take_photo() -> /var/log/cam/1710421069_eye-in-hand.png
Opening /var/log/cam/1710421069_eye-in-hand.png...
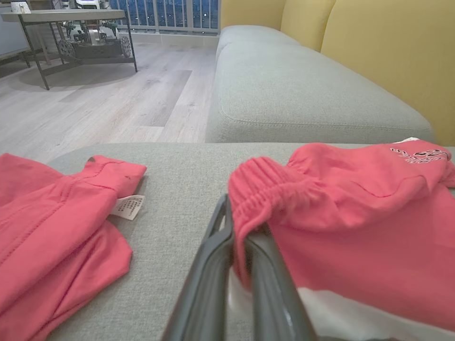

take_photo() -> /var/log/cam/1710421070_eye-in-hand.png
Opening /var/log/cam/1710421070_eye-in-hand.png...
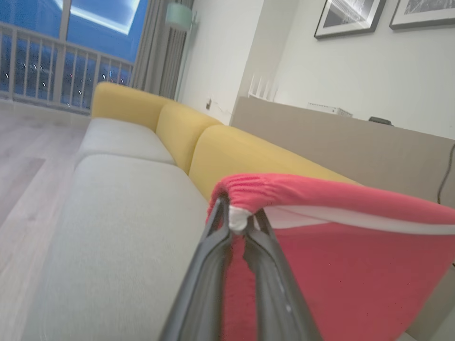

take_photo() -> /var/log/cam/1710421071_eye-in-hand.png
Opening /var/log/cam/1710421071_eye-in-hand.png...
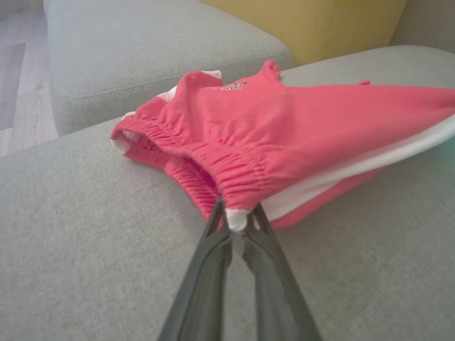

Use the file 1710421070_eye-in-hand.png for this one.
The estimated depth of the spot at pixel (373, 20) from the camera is 1123mm.
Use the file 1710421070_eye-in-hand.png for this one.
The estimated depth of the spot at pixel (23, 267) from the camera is 860mm.
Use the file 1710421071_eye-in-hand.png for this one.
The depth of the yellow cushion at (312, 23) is 561mm.
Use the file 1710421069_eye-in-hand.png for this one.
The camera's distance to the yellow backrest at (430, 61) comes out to 603mm.
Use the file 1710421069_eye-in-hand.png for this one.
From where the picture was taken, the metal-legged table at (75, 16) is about 1510mm away.
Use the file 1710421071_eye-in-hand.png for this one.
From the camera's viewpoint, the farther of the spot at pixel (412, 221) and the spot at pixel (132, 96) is the spot at pixel (132, 96).
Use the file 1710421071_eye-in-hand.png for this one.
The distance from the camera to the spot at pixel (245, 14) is 755mm.
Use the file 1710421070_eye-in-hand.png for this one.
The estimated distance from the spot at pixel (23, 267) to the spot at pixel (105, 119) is 1624mm.
